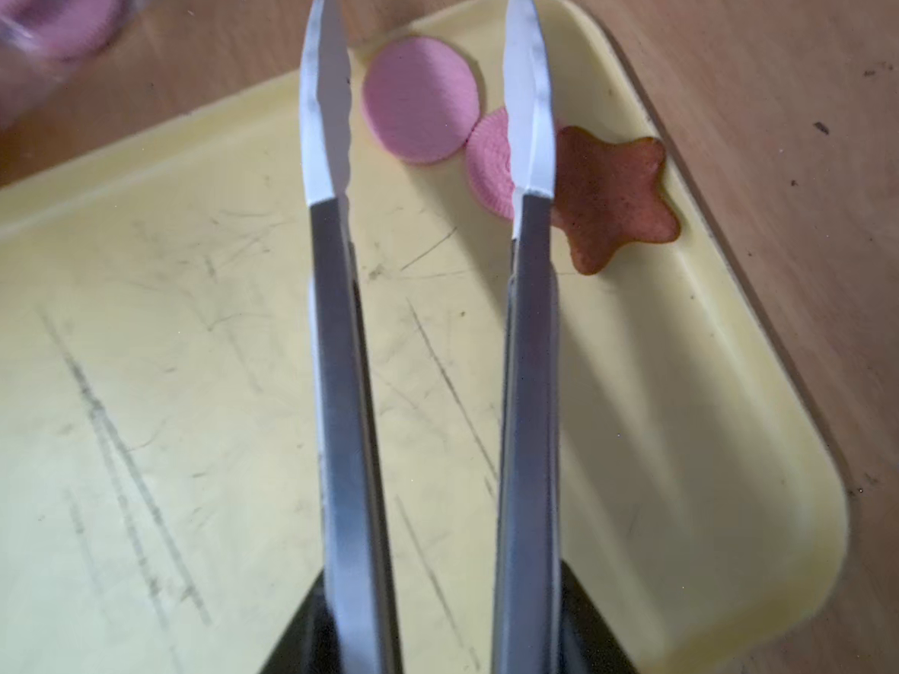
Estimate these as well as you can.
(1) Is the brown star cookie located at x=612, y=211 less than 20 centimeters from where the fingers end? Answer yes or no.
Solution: Yes.
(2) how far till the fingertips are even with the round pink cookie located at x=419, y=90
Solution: 5.7 inches.
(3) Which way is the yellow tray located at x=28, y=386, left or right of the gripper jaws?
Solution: Left.
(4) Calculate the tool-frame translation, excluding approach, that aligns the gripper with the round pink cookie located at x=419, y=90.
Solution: Left 0.2 inches, then up 2.6 inches.
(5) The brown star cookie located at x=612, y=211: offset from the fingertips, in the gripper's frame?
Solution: Right 2.4 inches, then up 1.3 inches, then forward 4.2 inches.
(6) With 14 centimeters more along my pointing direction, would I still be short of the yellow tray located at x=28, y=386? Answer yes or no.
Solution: No.
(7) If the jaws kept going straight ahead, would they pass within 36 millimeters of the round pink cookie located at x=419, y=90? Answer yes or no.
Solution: No.
